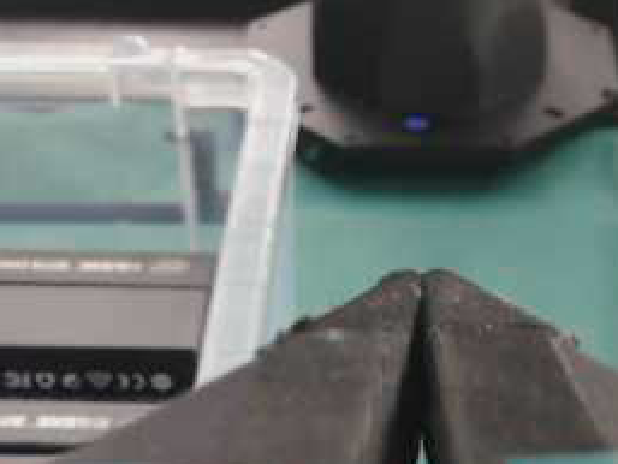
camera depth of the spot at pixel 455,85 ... 67.2 centimetres
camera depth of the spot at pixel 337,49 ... 68.4 centimetres
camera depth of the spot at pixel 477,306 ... 14.9 centimetres
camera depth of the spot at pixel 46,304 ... 43.9 centimetres
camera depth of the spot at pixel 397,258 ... 62.4 centimetres
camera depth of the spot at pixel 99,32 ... 78.2 centimetres
